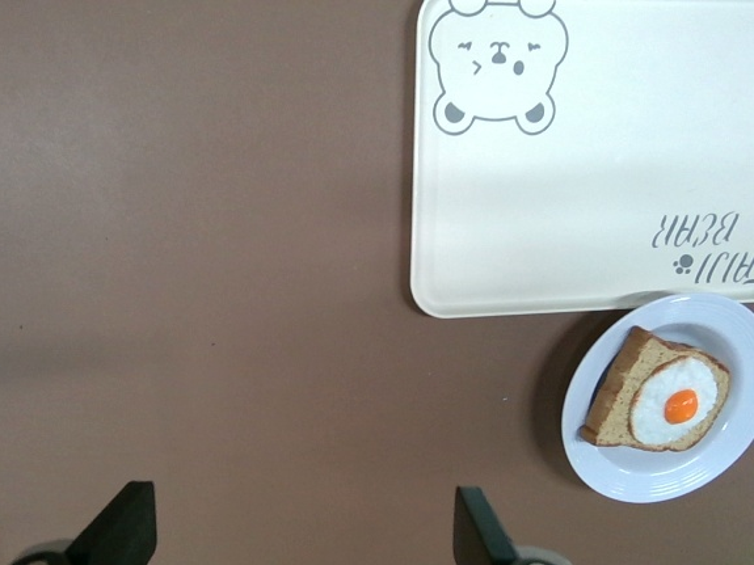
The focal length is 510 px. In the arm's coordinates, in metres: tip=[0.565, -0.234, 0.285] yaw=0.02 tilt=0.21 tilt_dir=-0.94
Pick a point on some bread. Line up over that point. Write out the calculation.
Bread: pixel (624, 407)
Going straight down, the gripper lands at: (285, 308)
Error right in the picture ≈ 0.304 m
Error up in the picture ≈ -0.100 m
Picture right, in the arm's axes = (cos(yaw), sin(yaw)) = (cos(0.02), sin(0.02)) = (1.000, 0.020)
Picture up, in the arm's axes = (-sin(yaw), cos(yaw)) = (-0.020, 1.000)
Move = error right × picture right + error up × picture up = 0.304 × (1.000, 0.020) + (-0.100) × (-0.020, 1.000) = (0.306, -0.094) m
Target = tip + move = (0.565, -0.234) + (0.306, -0.094) = (0.871, -0.328) m
Distance to move = √(0.306² + (-0.094)²) = 0.320 m
Lined up before moving (within 0.02 m)? 0.320 ≥ 0.02, so no
